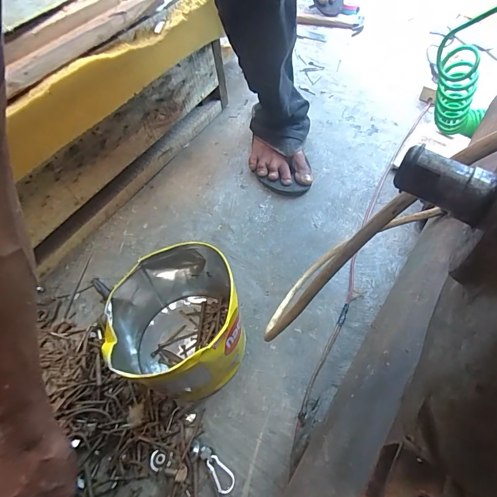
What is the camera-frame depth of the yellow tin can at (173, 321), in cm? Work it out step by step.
Edge pixels: (185, 242), (185, 400)
Real size across the view: about 20.7 cm
Apparent size = 400 - 242 = 158 px
Focal length: about 360 px
Depth = focal length * real size / apparent size = 360 * 20.7 / 158 = 47.2 cm
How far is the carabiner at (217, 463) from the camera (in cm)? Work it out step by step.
Edge pixels: (211, 454), (228, 494)
Real size across the view: about 5.3 cm
Apparent size = sqrt((228 - 211)^2 + (494 - 454)^2) = 43 px
Depth = focal length * real size / apparent size = 360 * 5.3 / 43 = 44.4 cm
